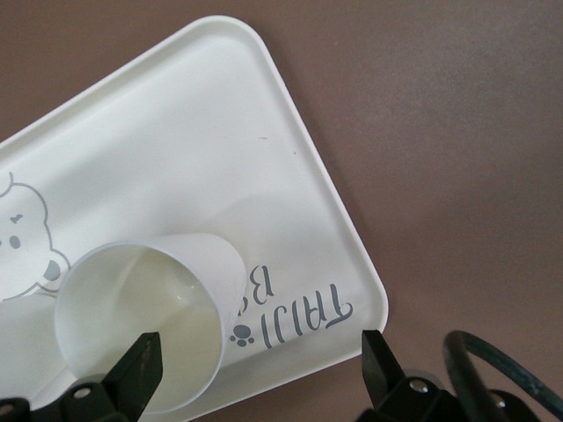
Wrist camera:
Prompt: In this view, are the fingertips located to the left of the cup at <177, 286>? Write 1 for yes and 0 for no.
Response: 0

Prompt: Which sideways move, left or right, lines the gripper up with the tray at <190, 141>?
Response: left

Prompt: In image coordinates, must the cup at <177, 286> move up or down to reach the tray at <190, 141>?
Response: up

